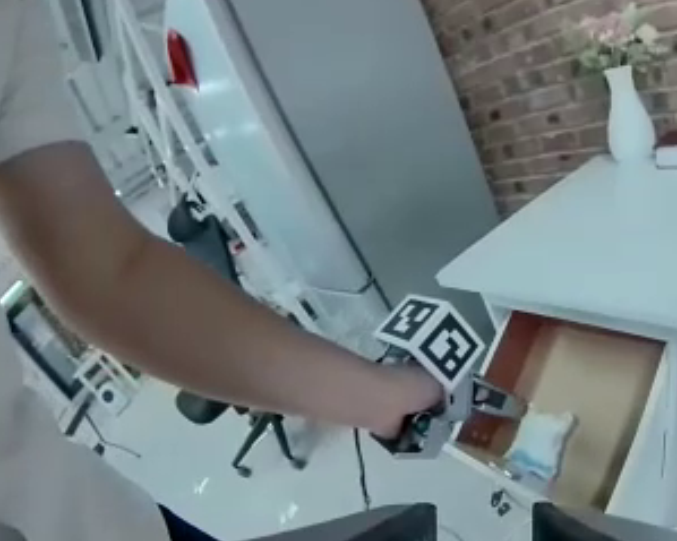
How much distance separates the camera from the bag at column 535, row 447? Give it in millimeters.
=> 451 mm.
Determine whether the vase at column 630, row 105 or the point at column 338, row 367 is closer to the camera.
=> The point at column 338, row 367.
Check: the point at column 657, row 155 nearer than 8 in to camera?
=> No.
